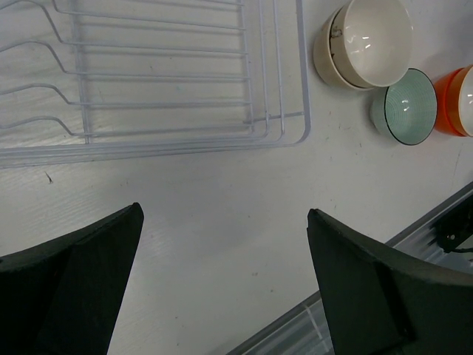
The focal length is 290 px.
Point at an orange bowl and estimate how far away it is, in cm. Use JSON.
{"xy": [454, 90], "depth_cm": 43.6}
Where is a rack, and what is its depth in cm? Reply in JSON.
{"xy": [109, 79], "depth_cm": 32.3}
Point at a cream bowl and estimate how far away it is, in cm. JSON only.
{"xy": [372, 29], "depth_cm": 39.9}
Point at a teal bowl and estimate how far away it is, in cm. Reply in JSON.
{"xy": [403, 114], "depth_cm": 46.1}
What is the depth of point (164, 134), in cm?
35.0
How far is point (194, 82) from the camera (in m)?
0.359
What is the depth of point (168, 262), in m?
0.363
